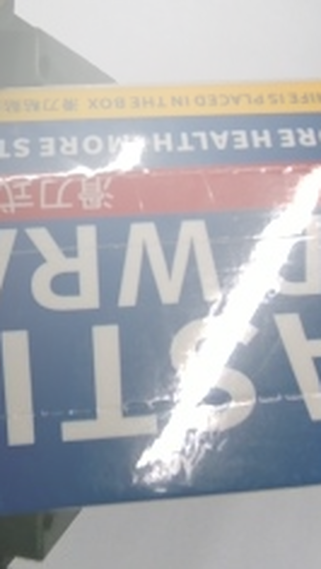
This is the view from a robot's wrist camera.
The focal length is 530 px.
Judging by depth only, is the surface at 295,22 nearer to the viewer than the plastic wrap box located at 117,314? no
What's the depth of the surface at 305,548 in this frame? Depth: 200 mm.
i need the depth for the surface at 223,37 Around 188 mm.
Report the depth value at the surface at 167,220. It's roughly 63 mm from the lens.
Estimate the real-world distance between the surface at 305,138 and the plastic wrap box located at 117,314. approx 32 mm
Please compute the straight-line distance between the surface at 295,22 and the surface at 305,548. My estimate is 192 mm.
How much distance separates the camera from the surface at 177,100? 64 mm, roughly.
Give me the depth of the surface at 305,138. Roughly 65 mm from the viewpoint.
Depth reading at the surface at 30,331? I'd estimate 63 mm.
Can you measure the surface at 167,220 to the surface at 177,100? Close to 15 mm.
